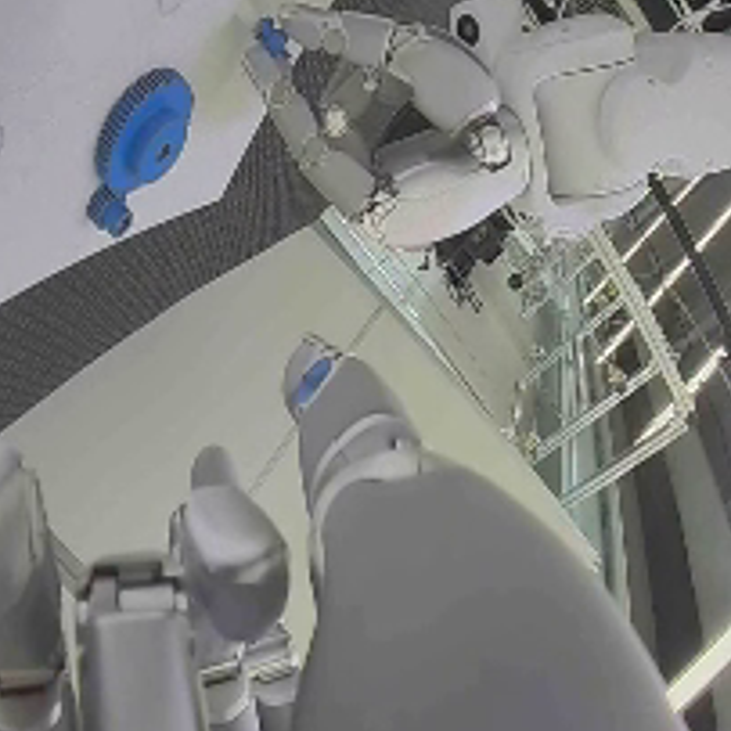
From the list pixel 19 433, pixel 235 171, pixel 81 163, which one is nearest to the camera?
pixel 81 163

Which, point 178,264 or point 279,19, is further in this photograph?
point 178,264

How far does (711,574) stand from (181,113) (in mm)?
2527

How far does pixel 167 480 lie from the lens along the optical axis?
85.9 cm

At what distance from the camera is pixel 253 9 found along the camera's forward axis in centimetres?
25.7

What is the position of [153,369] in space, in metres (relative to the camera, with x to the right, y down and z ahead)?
(-0.420, -0.008, 0.924)

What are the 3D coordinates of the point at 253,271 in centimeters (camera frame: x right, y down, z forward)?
(-25.0, -17.5, 110.2)

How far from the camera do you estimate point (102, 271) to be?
1.042 ft

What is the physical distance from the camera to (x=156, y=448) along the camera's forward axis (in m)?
0.872

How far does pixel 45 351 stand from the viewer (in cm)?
30.4

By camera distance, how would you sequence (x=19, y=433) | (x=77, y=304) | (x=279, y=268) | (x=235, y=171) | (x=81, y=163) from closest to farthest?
(x=81, y=163) < (x=77, y=304) < (x=235, y=171) < (x=19, y=433) < (x=279, y=268)

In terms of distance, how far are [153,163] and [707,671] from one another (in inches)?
83.36

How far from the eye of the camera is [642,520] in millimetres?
2375

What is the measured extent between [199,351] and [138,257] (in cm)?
64.9

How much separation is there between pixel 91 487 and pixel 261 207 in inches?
21.65

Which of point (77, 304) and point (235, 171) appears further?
point (235, 171)

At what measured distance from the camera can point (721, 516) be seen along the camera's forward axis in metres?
1.971

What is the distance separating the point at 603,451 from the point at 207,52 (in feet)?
9.134

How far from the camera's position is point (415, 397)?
3.856 ft

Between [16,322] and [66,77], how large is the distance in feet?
0.436

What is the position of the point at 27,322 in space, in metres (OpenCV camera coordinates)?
(-0.207, -0.033, 0.263)

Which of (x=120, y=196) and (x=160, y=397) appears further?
(x=160, y=397)

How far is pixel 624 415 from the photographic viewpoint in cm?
275.3
